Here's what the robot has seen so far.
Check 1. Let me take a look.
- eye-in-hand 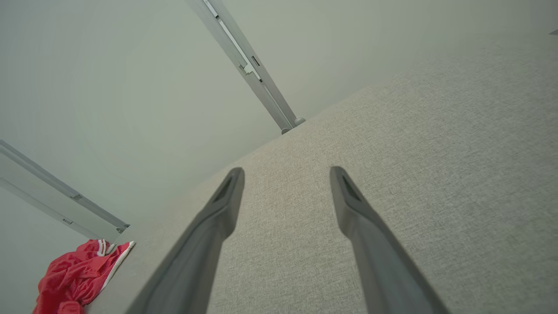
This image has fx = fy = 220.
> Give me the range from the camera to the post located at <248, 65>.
0.691 m
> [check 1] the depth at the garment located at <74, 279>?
0.425 m
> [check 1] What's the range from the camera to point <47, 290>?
0.386 m
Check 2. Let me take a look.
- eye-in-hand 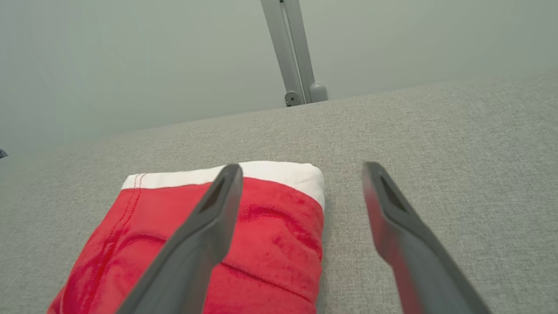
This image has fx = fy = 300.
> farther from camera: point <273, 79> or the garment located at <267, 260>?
point <273, 79>
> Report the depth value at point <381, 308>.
0.176 m
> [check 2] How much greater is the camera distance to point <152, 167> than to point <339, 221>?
0.127 m
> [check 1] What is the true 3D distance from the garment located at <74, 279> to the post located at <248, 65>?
0.691 m
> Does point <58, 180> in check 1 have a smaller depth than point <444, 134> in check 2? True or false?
false
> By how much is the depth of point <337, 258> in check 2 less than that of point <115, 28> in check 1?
0.414 m
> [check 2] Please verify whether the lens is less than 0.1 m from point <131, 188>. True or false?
false
